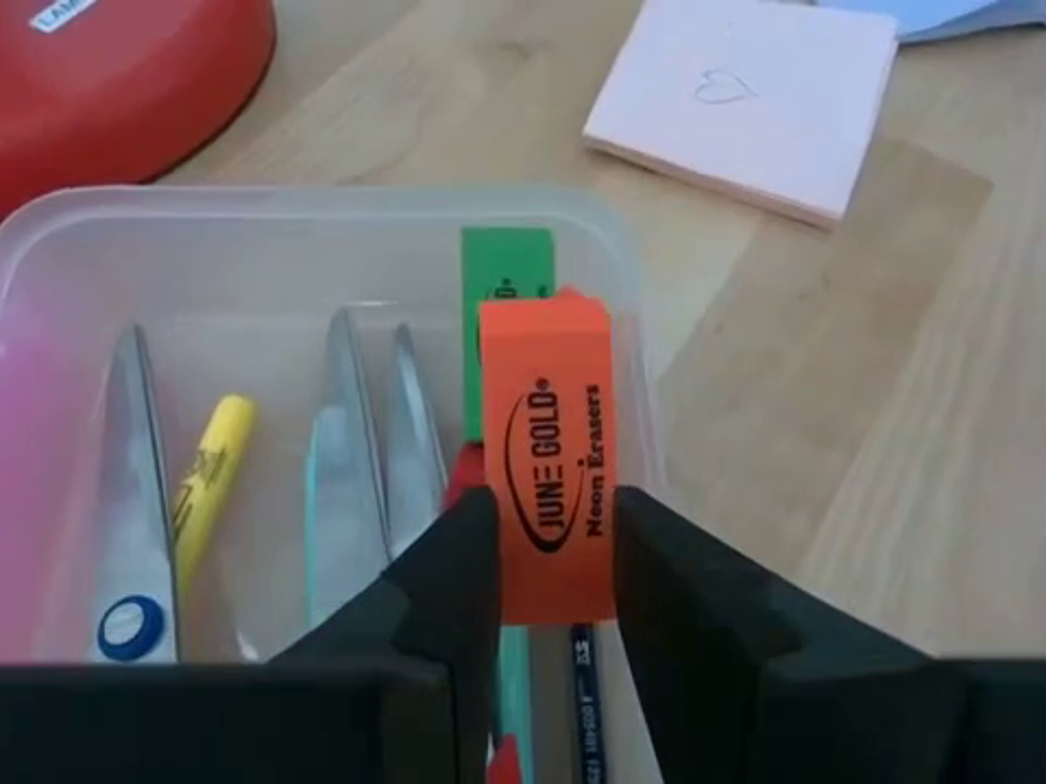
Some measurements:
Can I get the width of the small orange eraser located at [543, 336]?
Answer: 19 millimetres
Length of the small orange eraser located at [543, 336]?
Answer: 48 millimetres
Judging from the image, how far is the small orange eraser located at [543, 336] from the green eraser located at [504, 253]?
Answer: 50 millimetres
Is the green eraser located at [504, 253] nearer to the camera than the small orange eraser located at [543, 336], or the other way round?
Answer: the small orange eraser
